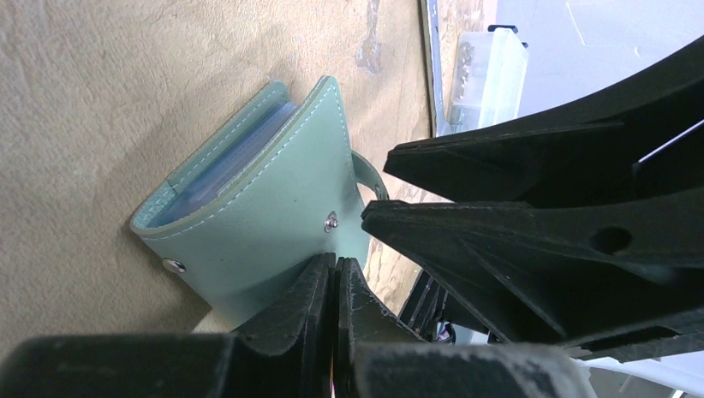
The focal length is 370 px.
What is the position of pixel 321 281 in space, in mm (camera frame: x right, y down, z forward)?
(-9, 24, 108)

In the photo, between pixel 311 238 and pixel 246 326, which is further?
pixel 311 238

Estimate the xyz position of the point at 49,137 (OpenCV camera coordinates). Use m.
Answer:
(-0.067, -0.014, 0.081)

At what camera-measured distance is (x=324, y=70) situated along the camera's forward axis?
16.6cm

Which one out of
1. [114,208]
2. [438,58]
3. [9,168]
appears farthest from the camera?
[438,58]

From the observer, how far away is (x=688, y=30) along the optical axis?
428 millimetres

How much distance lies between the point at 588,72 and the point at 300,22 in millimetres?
505

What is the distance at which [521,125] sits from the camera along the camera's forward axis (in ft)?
0.46

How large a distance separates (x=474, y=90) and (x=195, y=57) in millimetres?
294

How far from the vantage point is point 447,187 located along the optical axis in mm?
164

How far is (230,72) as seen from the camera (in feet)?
0.40

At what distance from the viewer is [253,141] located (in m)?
0.13

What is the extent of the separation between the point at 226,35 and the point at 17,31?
5.4 cm

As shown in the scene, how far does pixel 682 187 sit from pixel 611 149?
0.02m

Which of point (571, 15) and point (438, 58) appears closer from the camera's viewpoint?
point (438, 58)

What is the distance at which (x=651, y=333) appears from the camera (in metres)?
0.11

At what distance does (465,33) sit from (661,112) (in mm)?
258

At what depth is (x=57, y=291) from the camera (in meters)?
0.09

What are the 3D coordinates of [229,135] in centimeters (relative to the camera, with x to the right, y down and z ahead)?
(-4.0, -2.1, 12.2)

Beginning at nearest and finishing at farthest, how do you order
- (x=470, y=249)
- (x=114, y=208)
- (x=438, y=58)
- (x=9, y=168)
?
(x=9, y=168)
(x=114, y=208)
(x=470, y=249)
(x=438, y=58)

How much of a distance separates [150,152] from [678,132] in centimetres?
16.0

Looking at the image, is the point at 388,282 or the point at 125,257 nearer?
the point at 125,257

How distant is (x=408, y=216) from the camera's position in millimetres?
131
